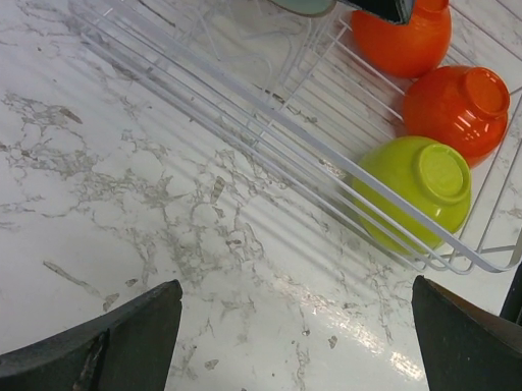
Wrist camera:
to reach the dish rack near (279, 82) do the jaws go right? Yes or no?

No

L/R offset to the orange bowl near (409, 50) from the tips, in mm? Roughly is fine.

110 mm right

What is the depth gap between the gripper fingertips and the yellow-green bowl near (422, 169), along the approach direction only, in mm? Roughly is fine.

Approximately 163 mm

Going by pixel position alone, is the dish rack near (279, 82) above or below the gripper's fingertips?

Above

